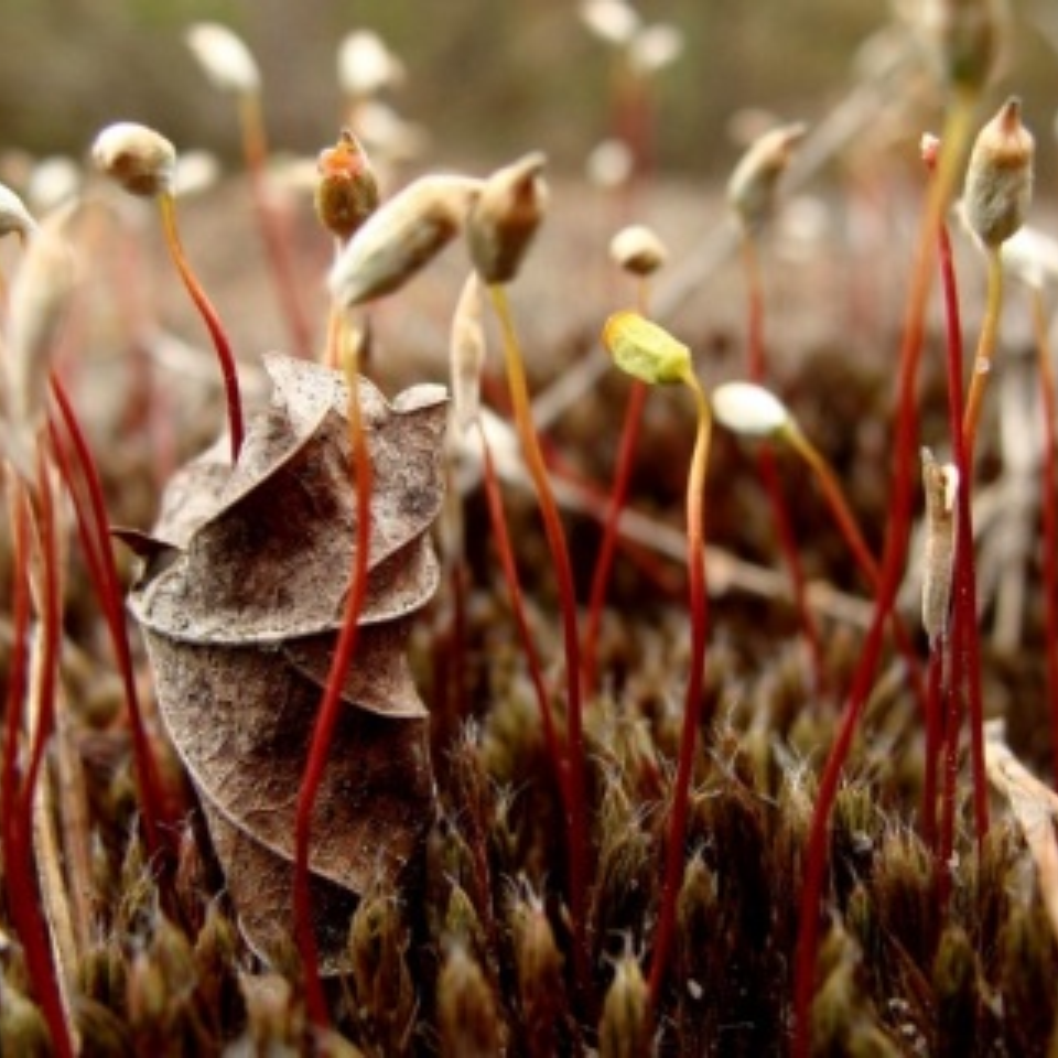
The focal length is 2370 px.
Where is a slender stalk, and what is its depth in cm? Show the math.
Position in the image: (335, 682)
Endpoints: (315, 1019), (342, 312)
Size in pixels = √((342 - 315)² + (1019 - 312)²) = 708 px
Physical size ≈ 2.9 cm
Depth = focal length · physical size / size in pixels = 2370 · 2.9 / 708 = 9.7 cm
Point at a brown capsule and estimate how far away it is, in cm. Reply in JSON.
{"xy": [937, 543], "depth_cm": 10.0}
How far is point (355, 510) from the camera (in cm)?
10.7
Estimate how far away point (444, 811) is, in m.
0.111
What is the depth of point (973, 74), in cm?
8.6
